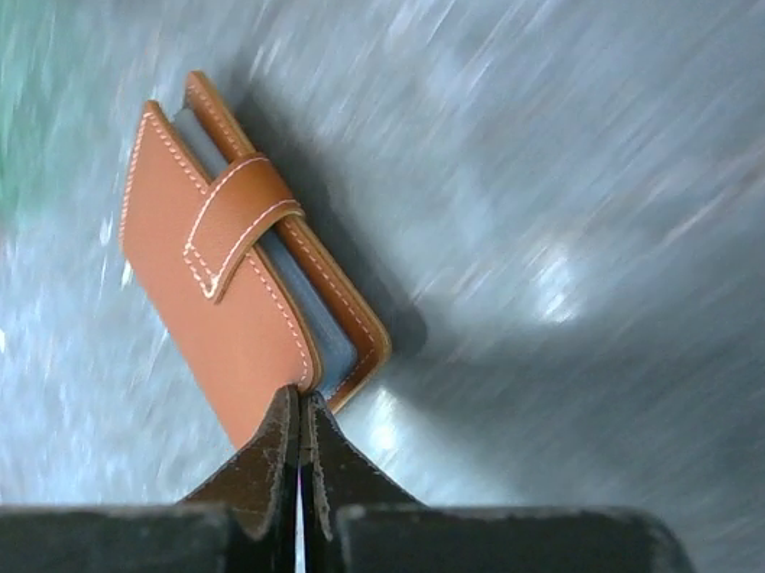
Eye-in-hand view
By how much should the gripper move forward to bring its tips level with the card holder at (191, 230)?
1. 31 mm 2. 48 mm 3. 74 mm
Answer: 2
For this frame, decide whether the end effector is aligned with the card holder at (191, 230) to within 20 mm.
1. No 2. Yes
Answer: 1
